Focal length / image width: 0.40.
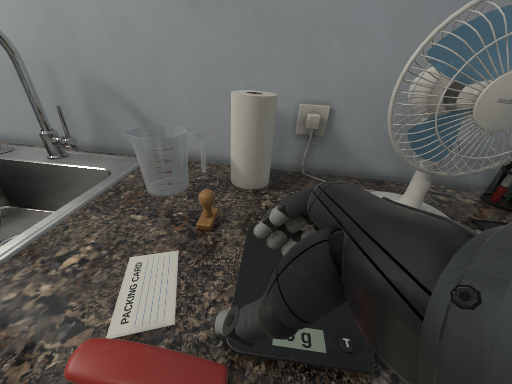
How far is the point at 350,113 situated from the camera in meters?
0.601

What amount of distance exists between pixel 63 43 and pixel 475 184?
4.149 feet

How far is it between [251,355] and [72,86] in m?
0.840

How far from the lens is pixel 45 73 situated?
633 mm

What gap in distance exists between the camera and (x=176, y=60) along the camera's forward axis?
1.904ft

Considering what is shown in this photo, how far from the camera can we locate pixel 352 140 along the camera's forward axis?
63.7 centimetres

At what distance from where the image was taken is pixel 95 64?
0.606 m

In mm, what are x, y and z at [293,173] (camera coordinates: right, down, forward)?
(118, -58, 679)

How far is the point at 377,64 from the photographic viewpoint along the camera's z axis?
0.538 metres

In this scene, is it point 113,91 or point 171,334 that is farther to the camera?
point 113,91

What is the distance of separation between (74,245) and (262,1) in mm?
641

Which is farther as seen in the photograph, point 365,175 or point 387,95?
point 365,175

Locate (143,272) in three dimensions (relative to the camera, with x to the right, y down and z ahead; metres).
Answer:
(-0.173, 0.124, 0.332)

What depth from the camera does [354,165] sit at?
67.5 cm

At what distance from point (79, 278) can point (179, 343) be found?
0.190 meters

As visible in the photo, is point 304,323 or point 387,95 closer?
point 304,323

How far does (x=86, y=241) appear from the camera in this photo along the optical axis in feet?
1.254

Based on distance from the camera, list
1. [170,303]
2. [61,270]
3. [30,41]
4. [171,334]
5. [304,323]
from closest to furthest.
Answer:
[304,323]
[171,334]
[170,303]
[61,270]
[30,41]

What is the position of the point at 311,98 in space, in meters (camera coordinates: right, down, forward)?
(0.153, -0.257, 0.592)

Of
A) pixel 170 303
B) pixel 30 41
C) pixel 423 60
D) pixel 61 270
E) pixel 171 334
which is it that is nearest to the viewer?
pixel 171 334

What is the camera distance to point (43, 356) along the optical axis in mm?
235

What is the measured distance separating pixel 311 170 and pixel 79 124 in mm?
770

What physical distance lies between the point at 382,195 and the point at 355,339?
1.265ft
